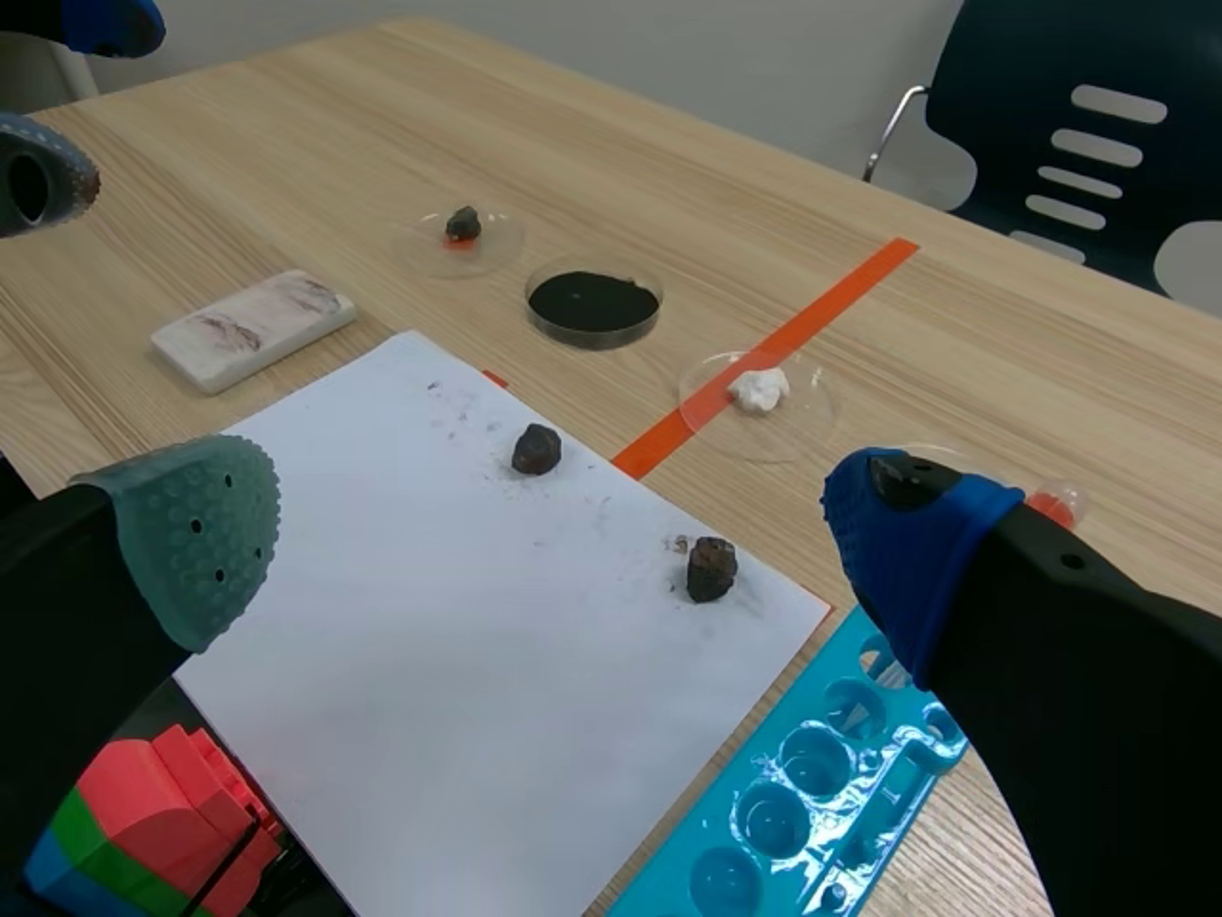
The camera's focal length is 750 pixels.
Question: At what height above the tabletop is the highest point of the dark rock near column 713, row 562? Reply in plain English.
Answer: The top of the dark rock near column 713, row 562 is 21 millimeters above the tabletop.

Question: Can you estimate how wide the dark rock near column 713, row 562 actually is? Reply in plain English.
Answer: The dark rock near column 713, row 562 is roughly 21 millimeters across.

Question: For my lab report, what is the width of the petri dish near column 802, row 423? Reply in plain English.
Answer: The estimated width of the petri dish near column 802, row 423 is 90 millimeters.

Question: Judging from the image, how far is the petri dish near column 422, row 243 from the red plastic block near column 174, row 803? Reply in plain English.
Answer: The distance separating the petri dish near column 422, row 243 and the red plastic block near column 174, row 803 is roughly 400 millimeters.

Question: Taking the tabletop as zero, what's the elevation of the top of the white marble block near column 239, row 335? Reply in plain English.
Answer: The top of the white marble block near column 239, row 335 is 16 millimeters above the tabletop.

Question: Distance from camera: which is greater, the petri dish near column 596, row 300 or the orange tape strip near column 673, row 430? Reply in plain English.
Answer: Looking at the petri dish near column 596, row 300 and the orange tape strip near column 673, row 430, the one further back is the petri dish.

